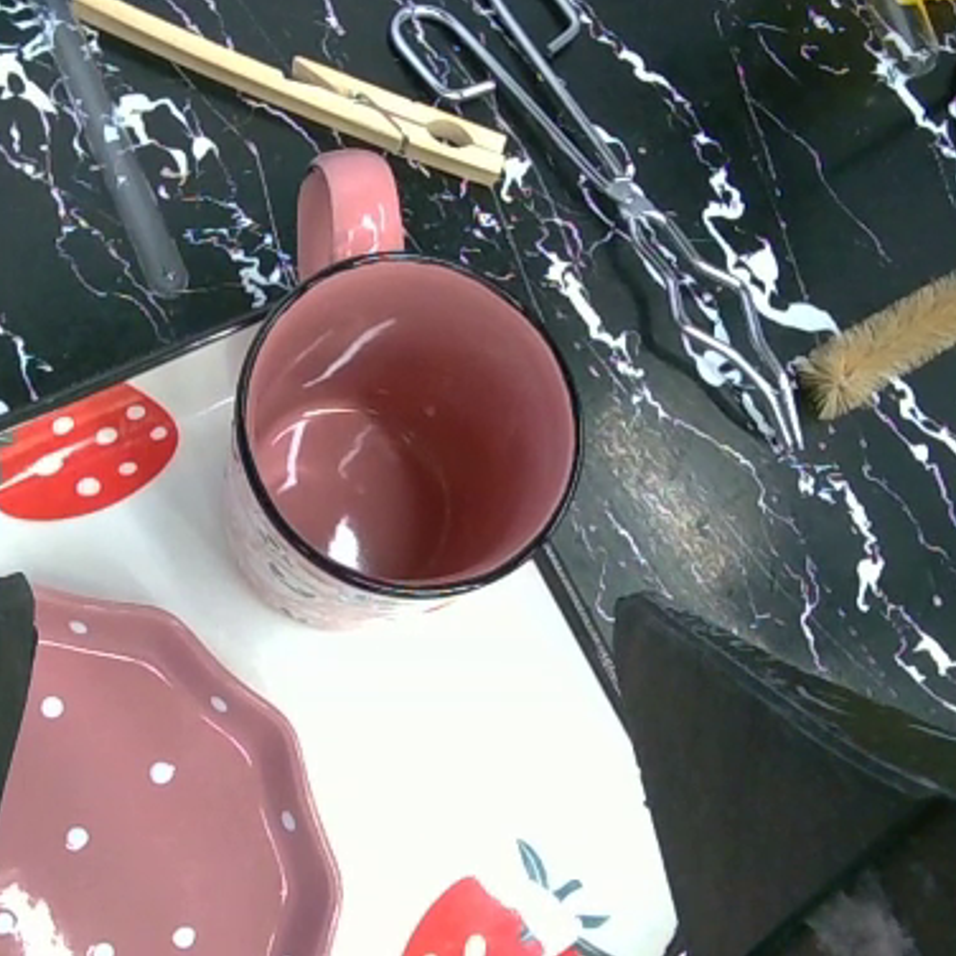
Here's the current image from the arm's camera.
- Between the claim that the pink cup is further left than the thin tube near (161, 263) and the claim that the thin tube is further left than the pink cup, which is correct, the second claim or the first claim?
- the second claim
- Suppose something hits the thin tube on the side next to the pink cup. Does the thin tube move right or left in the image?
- left
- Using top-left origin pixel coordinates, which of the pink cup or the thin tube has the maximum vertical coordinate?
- the pink cup
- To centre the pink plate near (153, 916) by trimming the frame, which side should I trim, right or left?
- right
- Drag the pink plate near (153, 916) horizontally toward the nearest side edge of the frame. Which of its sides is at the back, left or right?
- right
